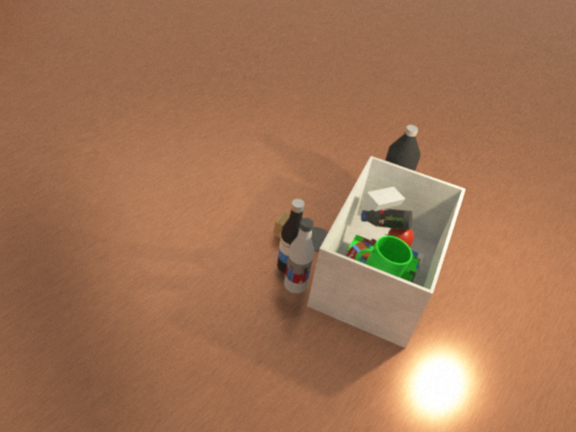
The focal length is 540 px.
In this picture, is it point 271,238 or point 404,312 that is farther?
point 271,238

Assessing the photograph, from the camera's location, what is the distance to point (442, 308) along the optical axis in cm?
139.4

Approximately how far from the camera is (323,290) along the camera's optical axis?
4.229 ft

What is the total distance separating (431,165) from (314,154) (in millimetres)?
397

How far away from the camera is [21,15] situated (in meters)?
2.239

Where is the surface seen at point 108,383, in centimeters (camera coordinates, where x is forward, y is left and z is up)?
(115.8, 38.6, -36.0)

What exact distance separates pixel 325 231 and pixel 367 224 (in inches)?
5.24

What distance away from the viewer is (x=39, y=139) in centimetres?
169.8

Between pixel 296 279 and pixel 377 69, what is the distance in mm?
1229

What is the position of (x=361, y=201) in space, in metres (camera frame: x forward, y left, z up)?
(1.563, -0.214, 0.041)

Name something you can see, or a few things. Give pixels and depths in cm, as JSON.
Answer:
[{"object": "mug", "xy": [391, 252], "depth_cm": 132.0}, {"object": "box", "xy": [384, 198], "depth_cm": 138.0}, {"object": "bottle", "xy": [300, 259], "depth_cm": 128.4}]

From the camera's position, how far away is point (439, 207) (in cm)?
146.3

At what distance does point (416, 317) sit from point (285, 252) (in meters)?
0.361

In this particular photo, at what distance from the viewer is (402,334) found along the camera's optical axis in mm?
1271

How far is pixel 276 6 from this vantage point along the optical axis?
8.382 ft

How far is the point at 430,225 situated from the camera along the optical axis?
1.515 m
